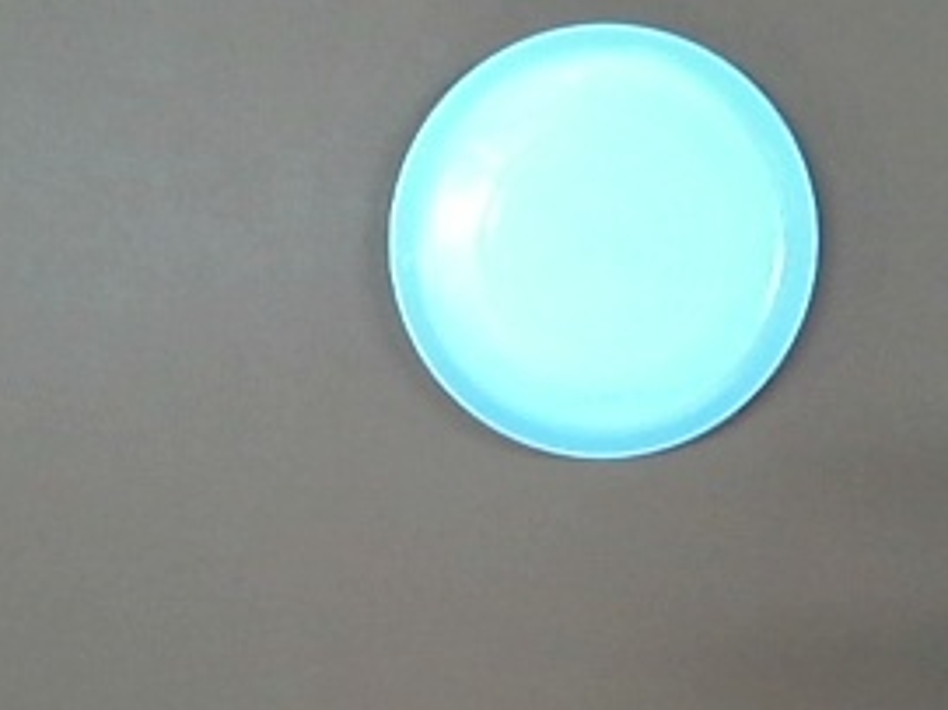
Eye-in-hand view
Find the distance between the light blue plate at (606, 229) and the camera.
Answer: The depth is 59.7 centimetres.
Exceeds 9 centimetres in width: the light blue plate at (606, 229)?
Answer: Yep
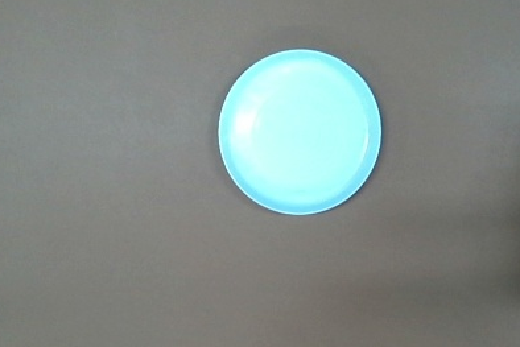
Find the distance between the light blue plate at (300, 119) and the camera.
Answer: The depth is 59.2 centimetres.
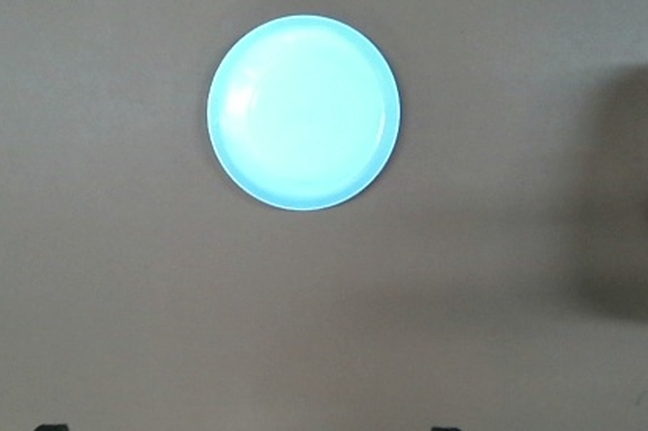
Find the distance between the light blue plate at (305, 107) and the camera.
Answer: The depth is 59.6 centimetres.
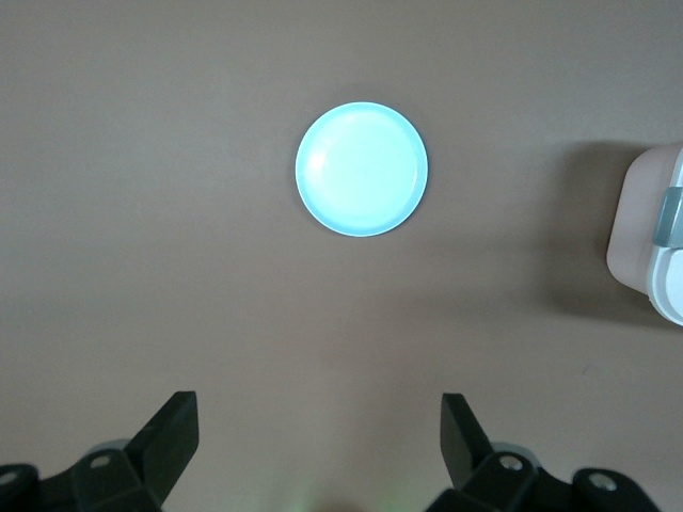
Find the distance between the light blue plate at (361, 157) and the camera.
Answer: The depth is 58.8 centimetres.
